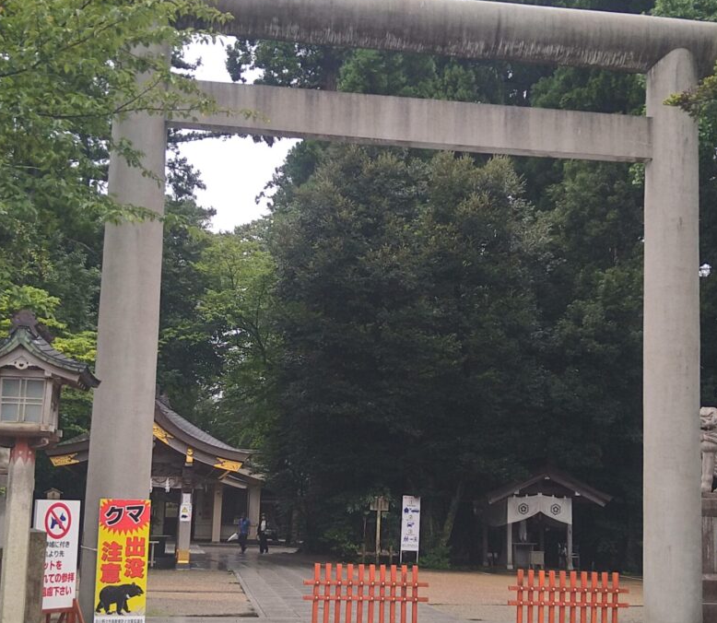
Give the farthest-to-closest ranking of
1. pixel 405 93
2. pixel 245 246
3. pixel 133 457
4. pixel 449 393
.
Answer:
pixel 245 246 → pixel 405 93 → pixel 449 393 → pixel 133 457

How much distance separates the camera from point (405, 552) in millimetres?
33194

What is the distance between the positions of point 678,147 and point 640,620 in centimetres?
871

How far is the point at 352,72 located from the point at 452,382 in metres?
13.2

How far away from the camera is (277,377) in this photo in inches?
1420

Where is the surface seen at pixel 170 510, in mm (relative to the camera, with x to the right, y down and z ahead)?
(-7255, 7653, 42817)

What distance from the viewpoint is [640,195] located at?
3435cm

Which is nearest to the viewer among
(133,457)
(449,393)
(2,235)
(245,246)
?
(133,457)

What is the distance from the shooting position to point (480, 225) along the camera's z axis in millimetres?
35107

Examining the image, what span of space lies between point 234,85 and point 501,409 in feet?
70.6

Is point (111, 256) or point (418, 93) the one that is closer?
point (111, 256)

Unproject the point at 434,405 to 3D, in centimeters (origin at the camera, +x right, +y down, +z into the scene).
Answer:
(236, 290, 3402)

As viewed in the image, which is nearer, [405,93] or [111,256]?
[111,256]

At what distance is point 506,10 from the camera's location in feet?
47.4

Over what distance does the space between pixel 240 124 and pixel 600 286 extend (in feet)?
71.3

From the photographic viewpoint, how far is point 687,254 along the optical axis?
1460 centimetres

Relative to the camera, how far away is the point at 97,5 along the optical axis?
1019cm

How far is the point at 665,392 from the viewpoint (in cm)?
1436

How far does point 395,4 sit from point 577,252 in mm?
23335

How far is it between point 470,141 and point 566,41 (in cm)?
190

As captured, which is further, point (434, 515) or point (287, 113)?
point (434, 515)

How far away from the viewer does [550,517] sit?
108 ft

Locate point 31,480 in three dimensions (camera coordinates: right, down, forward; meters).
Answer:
(-3.18, 1.65, 10.88)
